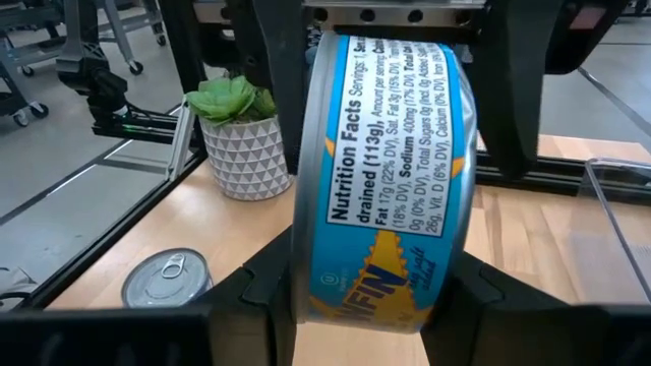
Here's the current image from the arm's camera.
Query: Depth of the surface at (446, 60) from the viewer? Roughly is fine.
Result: 0.08 m.
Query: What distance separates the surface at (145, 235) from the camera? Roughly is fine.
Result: 0.45 m.
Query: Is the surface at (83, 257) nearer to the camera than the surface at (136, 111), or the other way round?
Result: The surface at (83, 257).
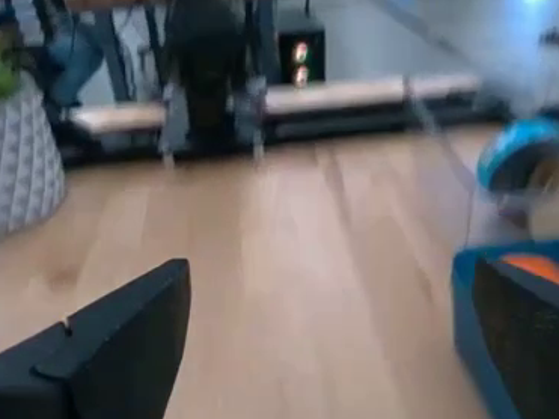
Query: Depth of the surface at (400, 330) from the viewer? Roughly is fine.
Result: 0.35 m.
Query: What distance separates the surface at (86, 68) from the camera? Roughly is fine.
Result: 2.10 m.
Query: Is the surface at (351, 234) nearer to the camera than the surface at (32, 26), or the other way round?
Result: The surface at (351, 234).
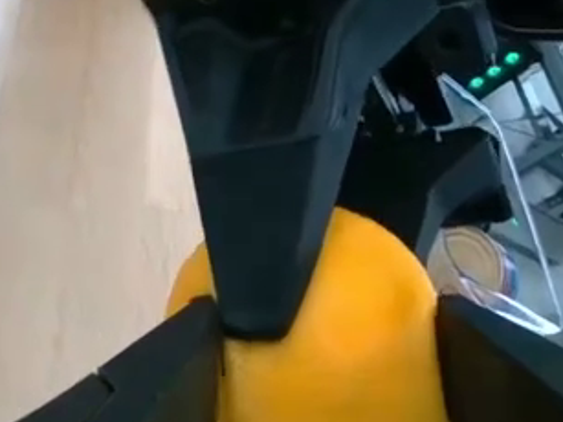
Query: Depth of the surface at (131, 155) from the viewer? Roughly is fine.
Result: 0.38 m.
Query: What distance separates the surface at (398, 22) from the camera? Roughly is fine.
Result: 0.13 m.
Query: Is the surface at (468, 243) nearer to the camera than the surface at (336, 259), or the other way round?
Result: The surface at (336, 259).
